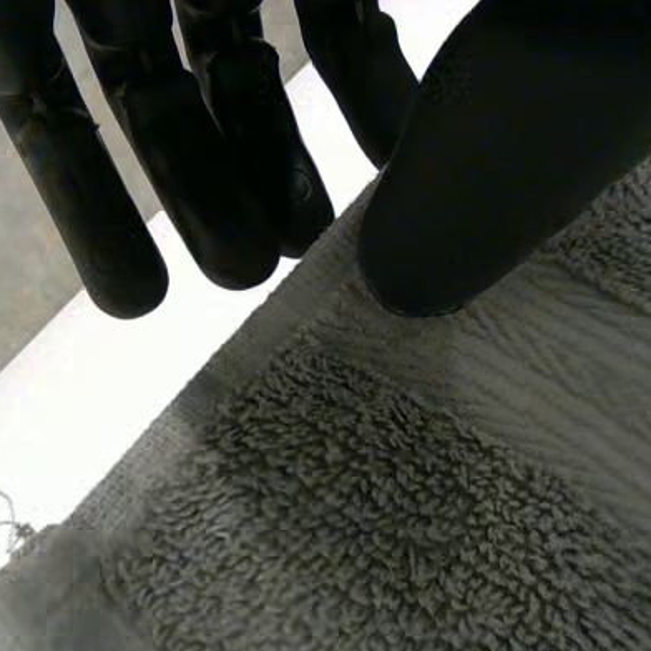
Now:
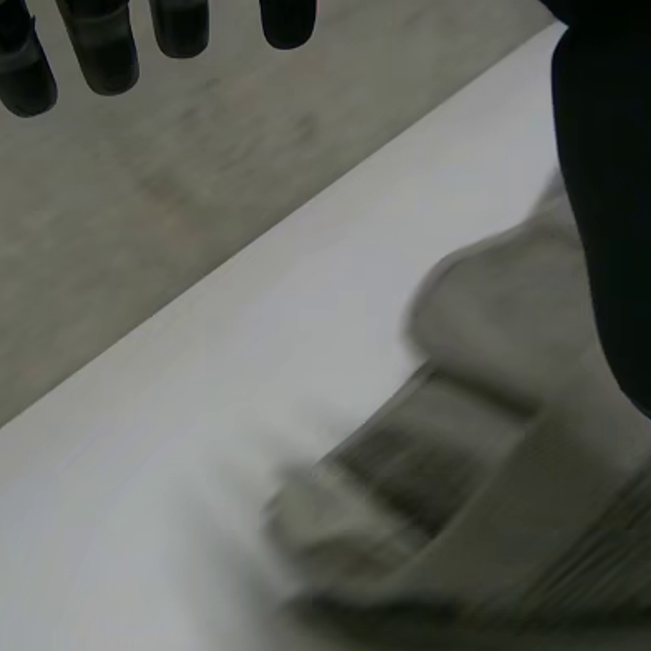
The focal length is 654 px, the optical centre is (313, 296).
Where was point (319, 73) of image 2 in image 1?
out of view
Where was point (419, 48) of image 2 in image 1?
out of view
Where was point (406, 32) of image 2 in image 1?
out of view
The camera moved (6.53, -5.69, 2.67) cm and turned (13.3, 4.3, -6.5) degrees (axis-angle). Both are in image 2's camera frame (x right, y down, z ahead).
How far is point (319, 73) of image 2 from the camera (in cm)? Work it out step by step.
Match in image 1: out of view, so can't triangulate
Depth by eye ≈ 76.0 cm
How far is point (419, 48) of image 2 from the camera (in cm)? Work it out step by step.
Match in image 1: out of view, so can't triangulate
Depth by eye ≈ 82.3 cm
